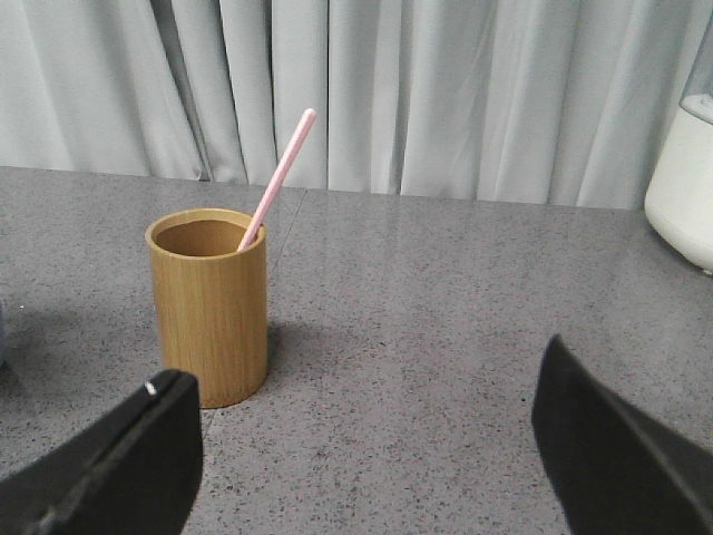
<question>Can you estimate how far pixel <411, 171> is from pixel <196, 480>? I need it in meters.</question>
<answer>Looks like 0.716 meters.</answer>
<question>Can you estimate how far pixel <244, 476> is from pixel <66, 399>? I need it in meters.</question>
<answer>Looks like 0.160 meters.</answer>
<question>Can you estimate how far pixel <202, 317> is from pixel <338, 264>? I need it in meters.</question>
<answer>Looks like 0.263 meters.</answer>
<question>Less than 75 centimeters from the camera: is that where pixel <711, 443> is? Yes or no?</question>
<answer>yes</answer>
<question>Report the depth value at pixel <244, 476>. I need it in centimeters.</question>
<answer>The camera is 36.5 centimeters from pixel <244, 476>.</answer>
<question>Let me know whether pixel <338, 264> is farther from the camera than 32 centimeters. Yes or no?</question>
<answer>yes</answer>
